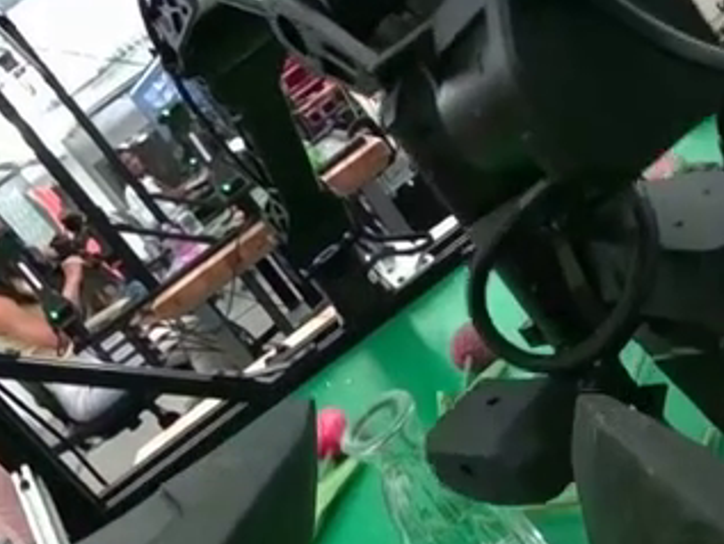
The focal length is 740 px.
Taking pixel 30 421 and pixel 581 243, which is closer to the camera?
pixel 581 243

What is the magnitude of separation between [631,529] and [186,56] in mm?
469

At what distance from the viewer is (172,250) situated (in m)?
2.440

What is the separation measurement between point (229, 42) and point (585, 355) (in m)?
0.347

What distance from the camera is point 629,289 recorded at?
0.253m

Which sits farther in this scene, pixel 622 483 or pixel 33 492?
pixel 33 492

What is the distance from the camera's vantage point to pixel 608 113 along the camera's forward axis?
20.8 centimetres

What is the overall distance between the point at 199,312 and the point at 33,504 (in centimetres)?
149.1

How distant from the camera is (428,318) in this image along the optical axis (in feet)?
2.287

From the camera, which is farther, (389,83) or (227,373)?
(227,373)

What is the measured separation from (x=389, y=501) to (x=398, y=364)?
33.9cm

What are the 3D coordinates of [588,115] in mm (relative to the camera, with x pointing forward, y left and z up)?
(208, -63, 43)

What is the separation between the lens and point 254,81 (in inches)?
21.63

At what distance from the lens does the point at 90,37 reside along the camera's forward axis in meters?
4.302

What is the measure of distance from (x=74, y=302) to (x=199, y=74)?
2.084 meters

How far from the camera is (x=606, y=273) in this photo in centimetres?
26.6

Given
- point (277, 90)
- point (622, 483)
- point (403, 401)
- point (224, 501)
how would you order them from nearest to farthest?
point (224, 501)
point (622, 483)
point (403, 401)
point (277, 90)

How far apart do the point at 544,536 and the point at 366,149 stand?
180.9 centimetres

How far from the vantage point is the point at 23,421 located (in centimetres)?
74.0

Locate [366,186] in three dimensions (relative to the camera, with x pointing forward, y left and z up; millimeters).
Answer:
(2357, -16, 267)

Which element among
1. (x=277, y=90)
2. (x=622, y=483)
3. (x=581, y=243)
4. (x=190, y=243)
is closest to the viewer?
(x=622, y=483)

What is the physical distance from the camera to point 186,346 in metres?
2.260

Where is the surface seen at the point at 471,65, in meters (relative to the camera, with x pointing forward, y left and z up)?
(0.226, -0.033, 0.062)
